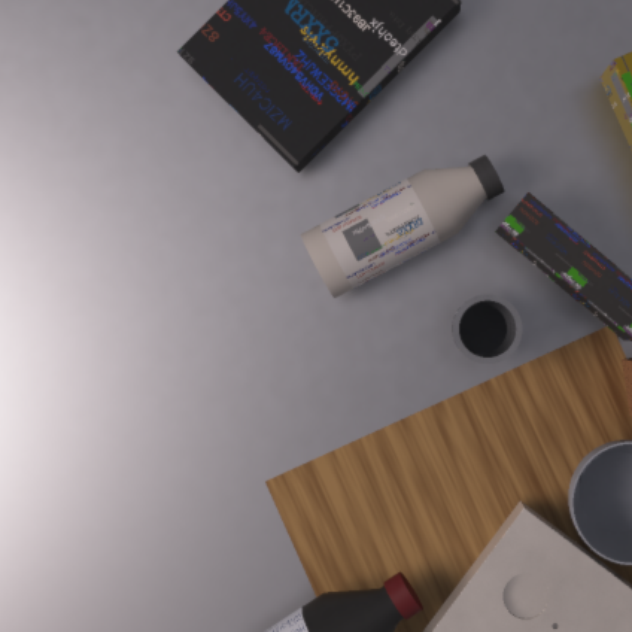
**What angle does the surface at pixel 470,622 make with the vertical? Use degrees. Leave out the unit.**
90

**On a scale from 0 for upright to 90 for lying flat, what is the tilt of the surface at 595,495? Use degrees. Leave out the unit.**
90

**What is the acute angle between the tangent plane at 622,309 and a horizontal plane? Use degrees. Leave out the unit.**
0

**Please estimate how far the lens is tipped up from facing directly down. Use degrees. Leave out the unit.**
5

